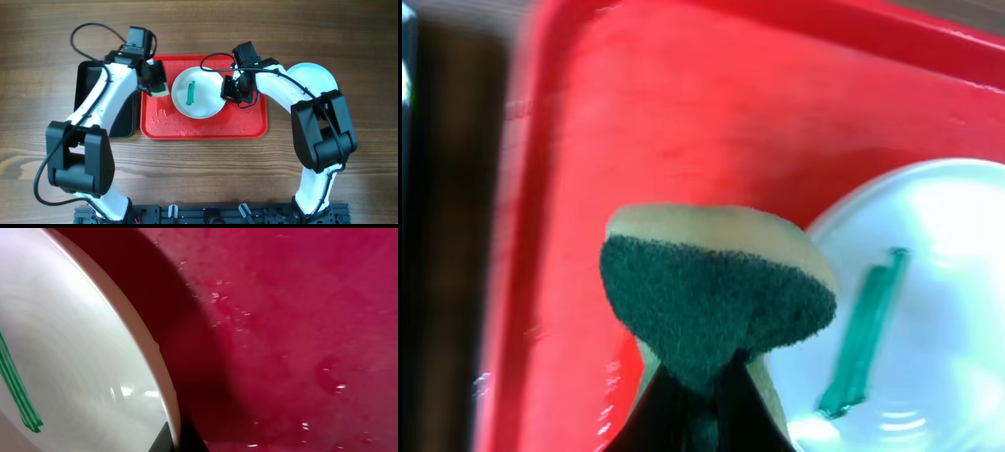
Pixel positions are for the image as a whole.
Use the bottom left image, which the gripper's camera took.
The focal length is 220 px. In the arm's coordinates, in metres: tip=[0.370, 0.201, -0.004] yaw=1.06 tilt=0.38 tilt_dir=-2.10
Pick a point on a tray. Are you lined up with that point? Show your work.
Tray: at (290, 330)
Going straight down, the gripper lands at: (181, 426)
Gap right in the picture ≈ 0.034 m
Gap up in the picture ≈ 0.049 m
Picture right, in the arm's axes = (cos(yaw), sin(yaw)) = (cos(1.06), sin(1.06)) = (0.489, 0.872)
Picture up, in the arm's axes = (-sin(yaw), cos(yaw)) = (-0.872, 0.489)
Move = gap right × picture right + gap up × picture up = 0.034 × (0.489, 0.872) + 0.049 × (-0.872, 0.489) = (-0.026, 0.054) m
New position = tip + move = (0.370, 0.201) + (-0.026, 0.054) = (0.344, 0.255) m
Distance to move = √((-0.026)² + 0.054²) = 0.060 m
Lined up (within 0.02 m)? 0.060 ≥ 0.02, so no
